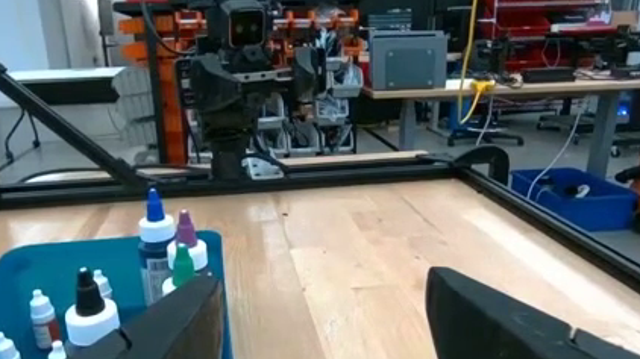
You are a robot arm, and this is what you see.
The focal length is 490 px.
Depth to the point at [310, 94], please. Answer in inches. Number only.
22.3
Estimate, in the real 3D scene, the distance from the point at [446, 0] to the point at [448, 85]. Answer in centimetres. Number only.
215.6
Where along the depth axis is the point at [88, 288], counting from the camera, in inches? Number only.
9.8
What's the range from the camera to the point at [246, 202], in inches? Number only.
28.3
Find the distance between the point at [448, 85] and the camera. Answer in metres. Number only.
2.302
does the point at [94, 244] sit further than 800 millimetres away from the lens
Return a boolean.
false
